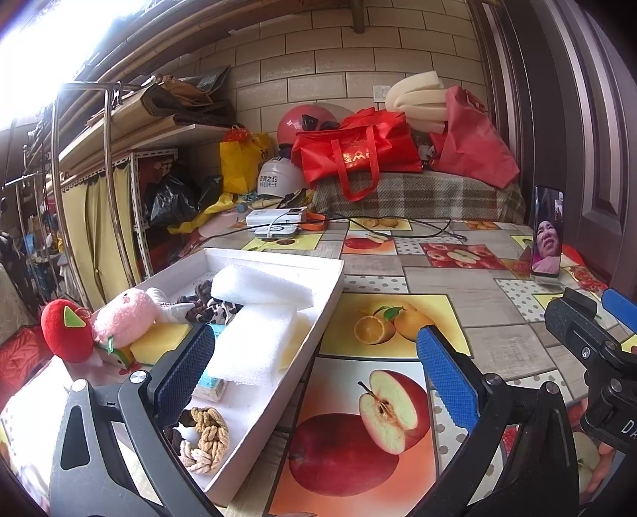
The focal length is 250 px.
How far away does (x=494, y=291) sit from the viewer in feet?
0.95

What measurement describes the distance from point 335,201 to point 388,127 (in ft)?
0.97

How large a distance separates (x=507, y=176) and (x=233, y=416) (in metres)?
0.84

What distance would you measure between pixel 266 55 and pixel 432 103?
830mm

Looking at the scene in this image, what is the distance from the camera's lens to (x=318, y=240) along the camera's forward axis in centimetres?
52.8

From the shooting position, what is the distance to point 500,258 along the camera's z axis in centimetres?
38.7

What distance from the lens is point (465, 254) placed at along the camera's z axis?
413mm

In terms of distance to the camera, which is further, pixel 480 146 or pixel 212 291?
pixel 480 146

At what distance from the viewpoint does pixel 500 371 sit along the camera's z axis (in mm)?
166

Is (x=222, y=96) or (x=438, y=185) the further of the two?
(x=222, y=96)

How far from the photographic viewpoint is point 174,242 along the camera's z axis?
106.3 centimetres

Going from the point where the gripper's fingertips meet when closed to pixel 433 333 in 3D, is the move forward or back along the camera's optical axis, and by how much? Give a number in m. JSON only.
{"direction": "back", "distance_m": 0.035}

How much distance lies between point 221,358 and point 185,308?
0.335ft

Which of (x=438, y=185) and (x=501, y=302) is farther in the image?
(x=438, y=185)

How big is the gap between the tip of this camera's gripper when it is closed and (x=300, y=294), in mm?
88

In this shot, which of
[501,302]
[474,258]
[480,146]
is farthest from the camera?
[480,146]

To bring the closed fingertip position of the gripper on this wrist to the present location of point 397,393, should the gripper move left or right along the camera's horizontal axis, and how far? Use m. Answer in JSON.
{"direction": "right", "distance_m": 0.068}

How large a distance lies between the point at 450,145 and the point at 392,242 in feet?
1.43

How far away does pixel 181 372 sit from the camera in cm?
7.4

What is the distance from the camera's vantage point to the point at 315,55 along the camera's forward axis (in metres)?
0.85

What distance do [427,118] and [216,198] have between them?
0.86 meters

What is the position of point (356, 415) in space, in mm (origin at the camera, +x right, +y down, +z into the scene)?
(32, 118, 158)

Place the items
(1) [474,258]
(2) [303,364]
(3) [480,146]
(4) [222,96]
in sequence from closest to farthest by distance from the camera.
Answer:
(2) [303,364], (1) [474,258], (3) [480,146], (4) [222,96]

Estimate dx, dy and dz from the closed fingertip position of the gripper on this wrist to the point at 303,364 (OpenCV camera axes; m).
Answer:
(-0.009, 0.051, 0.059)

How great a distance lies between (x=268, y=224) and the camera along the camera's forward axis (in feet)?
1.85

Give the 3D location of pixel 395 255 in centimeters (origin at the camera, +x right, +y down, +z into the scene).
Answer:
(14.5, -0.8, 42.6)

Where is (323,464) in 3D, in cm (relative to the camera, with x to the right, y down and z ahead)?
(0.6, 13.6, 12.1)
